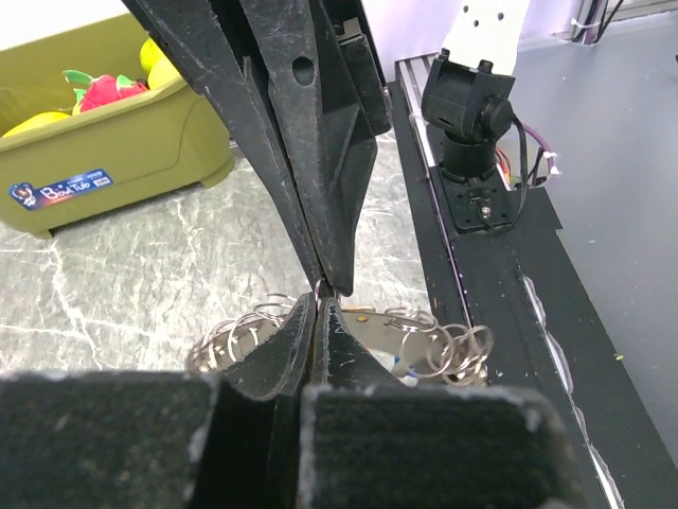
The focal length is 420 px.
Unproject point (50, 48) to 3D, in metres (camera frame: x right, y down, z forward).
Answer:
(-0.439, -0.319, 0.627)

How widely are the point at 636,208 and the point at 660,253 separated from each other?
6.3 centimetres

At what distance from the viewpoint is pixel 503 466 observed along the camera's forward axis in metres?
0.030

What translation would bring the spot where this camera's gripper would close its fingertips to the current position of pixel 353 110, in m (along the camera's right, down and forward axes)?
(0.012, -0.077, 0.020)

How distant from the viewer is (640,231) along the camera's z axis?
1.428 ft

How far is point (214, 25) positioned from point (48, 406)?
0.414ft

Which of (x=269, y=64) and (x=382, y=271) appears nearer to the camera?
(x=269, y=64)

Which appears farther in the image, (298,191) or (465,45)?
(465,45)

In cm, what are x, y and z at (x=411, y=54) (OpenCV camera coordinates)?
(12.7, -34.8, 70.9)

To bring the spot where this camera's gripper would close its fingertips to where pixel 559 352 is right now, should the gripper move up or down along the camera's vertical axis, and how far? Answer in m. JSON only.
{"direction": "down", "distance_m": 0.069}

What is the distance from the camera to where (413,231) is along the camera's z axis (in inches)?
19.42

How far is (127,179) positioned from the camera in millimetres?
547

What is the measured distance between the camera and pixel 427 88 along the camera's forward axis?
0.433m

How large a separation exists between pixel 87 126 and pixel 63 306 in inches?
8.94

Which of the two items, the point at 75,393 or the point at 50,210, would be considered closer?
the point at 75,393

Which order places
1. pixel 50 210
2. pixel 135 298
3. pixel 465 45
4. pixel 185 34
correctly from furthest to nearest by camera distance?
pixel 50 210 → pixel 135 298 → pixel 465 45 → pixel 185 34

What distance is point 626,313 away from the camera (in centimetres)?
38.7

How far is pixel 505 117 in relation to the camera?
42.1 centimetres

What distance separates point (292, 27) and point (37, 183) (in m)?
0.529

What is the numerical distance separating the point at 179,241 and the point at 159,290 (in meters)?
0.075

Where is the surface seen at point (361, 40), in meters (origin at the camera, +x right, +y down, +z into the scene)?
(0.009, -0.081, 0.154)

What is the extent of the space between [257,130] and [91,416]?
0.122 m

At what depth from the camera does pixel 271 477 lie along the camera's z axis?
6.1 cm

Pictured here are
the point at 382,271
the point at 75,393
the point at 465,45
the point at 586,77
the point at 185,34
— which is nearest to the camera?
the point at 75,393

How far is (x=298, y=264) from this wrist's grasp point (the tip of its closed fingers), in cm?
34.8

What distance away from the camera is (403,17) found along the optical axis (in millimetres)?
660

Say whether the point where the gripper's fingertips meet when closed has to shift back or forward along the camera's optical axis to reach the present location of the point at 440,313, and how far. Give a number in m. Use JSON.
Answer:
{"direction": "forward", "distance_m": 0.278}
